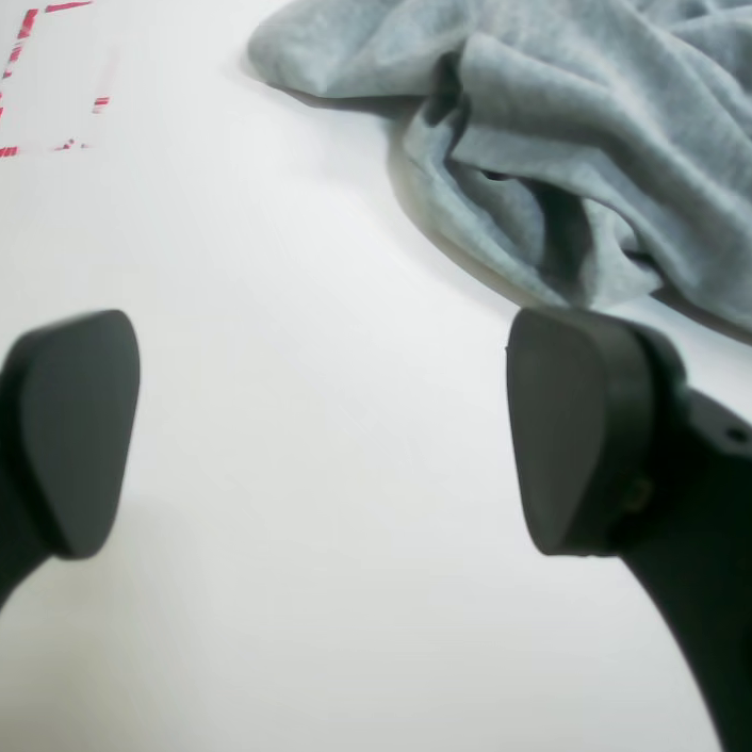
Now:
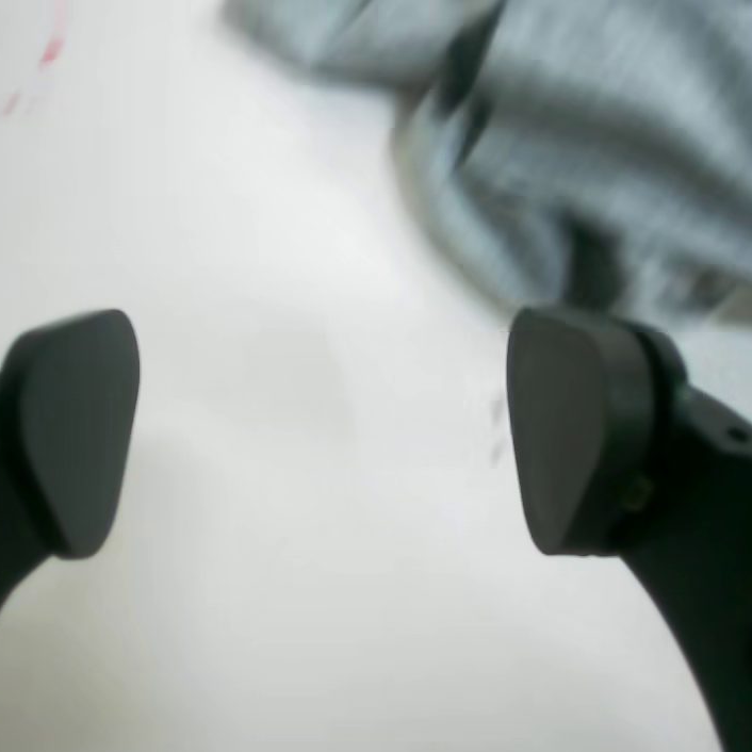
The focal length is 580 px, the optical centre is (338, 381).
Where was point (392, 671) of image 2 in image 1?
[409, 574]
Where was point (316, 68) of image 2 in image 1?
[326, 97]
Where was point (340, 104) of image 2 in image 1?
[346, 125]
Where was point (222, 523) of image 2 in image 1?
[254, 460]
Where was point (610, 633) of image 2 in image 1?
hidden
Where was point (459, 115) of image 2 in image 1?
[446, 120]
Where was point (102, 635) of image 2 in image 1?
[149, 559]
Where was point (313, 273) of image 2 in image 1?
[328, 255]
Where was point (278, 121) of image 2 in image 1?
[294, 141]
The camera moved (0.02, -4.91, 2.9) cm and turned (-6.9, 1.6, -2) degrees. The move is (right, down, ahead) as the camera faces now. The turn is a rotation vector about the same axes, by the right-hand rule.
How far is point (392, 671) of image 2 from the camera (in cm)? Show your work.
Match in image 1: (409, 574)
Lens distortion: small
With the camera's turn undone = (409, 574) rotated by (6.9, -1.6, 2) degrees = (385, 501)
Shift in y = 501 − 671 = -170 px
Pixels from centre = 501 − 381 = 120 px
Depth = (focal length × move down − pixels from centre × move ahead) ÷ shift = (580 × (-4.91) − 120 × 2.9) ÷ (-170) = (-2847.8 − 348) ÷ (-170) = -3195.8 ÷ (-170) = 18.8 cm
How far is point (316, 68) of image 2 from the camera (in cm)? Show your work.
Match in image 1: (326, 97)
Lens distortion: small
With the camera's turn undone = (326, 97) rotated by (6.9, -1.6, 2) degrees = (320, 4)
Shift in y = 4 − 68 = -64 px
Pixels from centre = 4 − 381 = -377 px
Depth = (focal length × move down − pixels from centre × move ahead) ÷ shift = (580 × (-4.91) − (-377) × 2.9) ÷ (-64) = (-2847.8 − (-1093.3)) ÷ (-64) = -1754.5 ÷ (-64) = 27.4 cm
